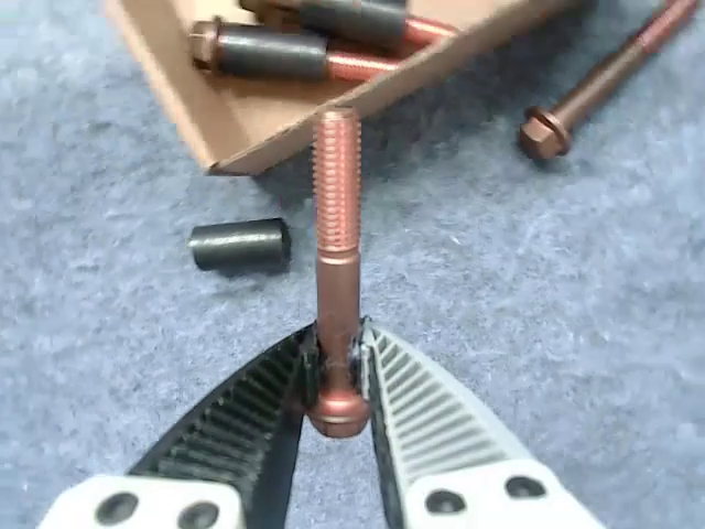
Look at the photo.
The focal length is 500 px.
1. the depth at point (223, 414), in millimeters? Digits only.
97
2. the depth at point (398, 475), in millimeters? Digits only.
82
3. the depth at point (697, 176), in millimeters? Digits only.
183
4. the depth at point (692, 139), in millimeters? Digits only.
181
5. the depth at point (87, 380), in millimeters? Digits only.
210
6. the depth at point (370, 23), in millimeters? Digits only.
164
